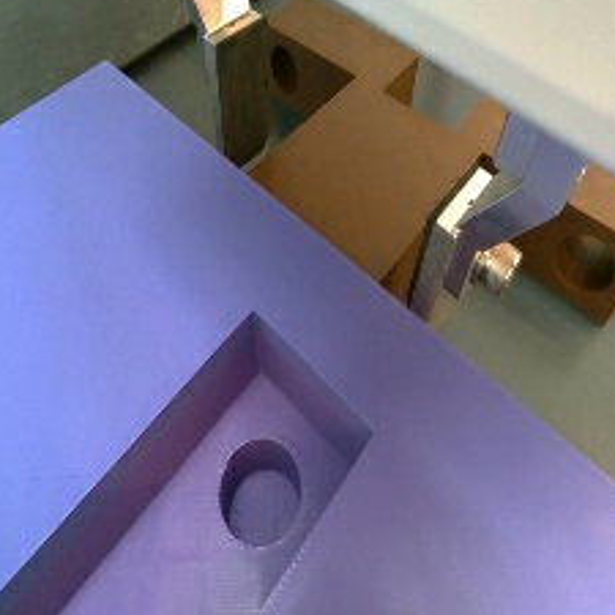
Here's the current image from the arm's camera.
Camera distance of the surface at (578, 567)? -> 7.2 centimeters.
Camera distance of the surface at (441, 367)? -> 9.0 centimeters.
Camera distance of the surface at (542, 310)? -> 16.5 centimeters.
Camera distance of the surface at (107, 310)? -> 9.7 centimeters.
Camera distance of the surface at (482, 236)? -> 11.0 centimeters.
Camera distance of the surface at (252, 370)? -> 10.9 centimeters.
